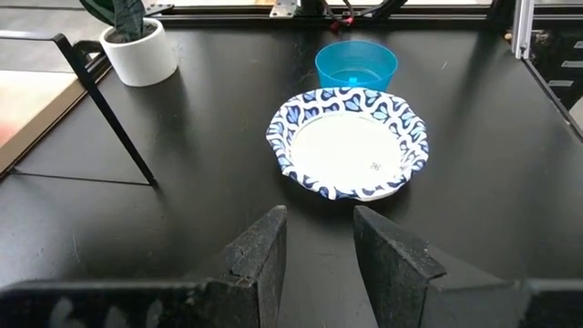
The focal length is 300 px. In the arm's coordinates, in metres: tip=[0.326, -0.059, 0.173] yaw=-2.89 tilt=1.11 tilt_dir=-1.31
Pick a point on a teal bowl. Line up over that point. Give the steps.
Teal bowl: pixel (355, 64)
Where the gripper would land: below the image
Error right in the image ≈ 0.086 m
Error up in the image ≈ 0.388 m
Image right, in the arm's axes = (cos(yaw), sin(yaw)) = (cos(-2.89), sin(-2.89)) = (-0.969, -0.249)
Image up, in the arm's axes = (-sin(yaw), cos(yaw)) = (0.249, -0.969)
Move = error right × image right + error up × image up = 0.086 × (-0.969, -0.249) + 0.388 × (0.249, -0.969) = (0.013, -0.397) m
Goal = tip + move = (0.326, -0.059) + (0.013, -0.397) = (0.339, -0.456) m
Distance to move = √(0.013² + (-0.397)²) = 0.397 m
Lined up to begin with (within 0.02 m)? 0.397 ≥ 0.02, so no
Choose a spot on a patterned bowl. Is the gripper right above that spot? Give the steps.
Patterned bowl: pixel (348, 144)
Where the gripper would land: below the image
Error right in the image ≈ 0.054 m
Error up in the image ≈ 0.212 m
Image right, in the arm's axes = (cos(yaw), sin(yaw)) = (cos(-2.89), sin(-2.89)) = (-0.969, -0.249)
Image up, in the arm's axes = (-sin(yaw), cos(yaw)) = (0.249, -0.969)
Move = error right × image right + error up × image up = 0.054 × (-0.969, -0.249) + 0.212 × (0.249, -0.969) = (0.000, -0.219) m
Goal = tip + move = (0.326, -0.059) + (0.000, -0.219) = (0.326, -0.278) m
Distance to move = √(0.000² + (-0.219)²) = 0.219 m
Lined up (within 0.02 m)? 0.219 ≥ 0.02, so no
